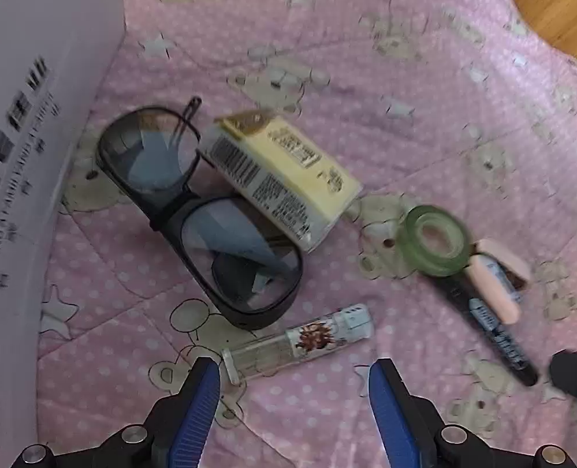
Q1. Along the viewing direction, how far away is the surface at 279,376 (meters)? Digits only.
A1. 0.172

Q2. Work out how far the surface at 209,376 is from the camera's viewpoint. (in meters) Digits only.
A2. 0.108

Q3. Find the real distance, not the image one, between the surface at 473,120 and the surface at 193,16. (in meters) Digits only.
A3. 0.244

